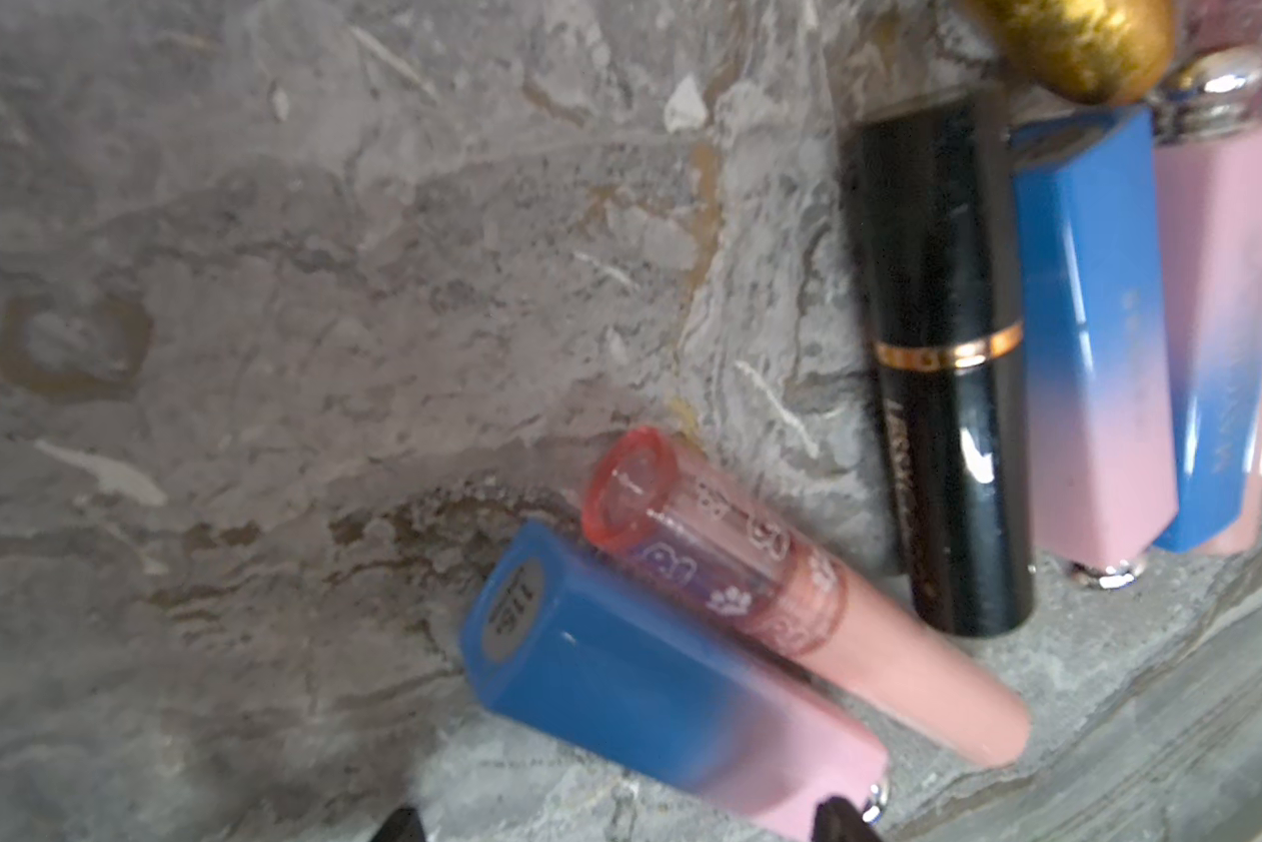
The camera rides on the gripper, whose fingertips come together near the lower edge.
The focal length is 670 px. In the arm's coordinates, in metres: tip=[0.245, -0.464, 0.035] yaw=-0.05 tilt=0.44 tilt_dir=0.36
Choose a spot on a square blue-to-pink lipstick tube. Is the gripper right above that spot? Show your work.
Square blue-to-pink lipstick tube: at (667, 709)
Spot straight below the gripper: (579, 745)
Offset right in the image ≈ 0.006 m
Offset up in the image ≈ 0.018 m
Image right, in the arm's axes = (cos(yaw), sin(yaw)) = (cos(-0.05), sin(-0.05)) = (0.999, -0.050)
Image up, in the arm's axes = (-sin(yaw), cos(yaw)) = (0.050, 0.999)
Move = offset right × image right + offset up × image up = 0.006 × (0.999, -0.050) + 0.018 × (0.050, 0.999) = (0.007, 0.018) m
Goal = tip + move = (0.245, -0.464) + (0.007, 0.018) = (0.252, -0.446) m
Distance to move = √(0.007² + 0.018²) = 0.019 m
Lined up (within 0.02 m)? 0.019 < 0.02, so yes
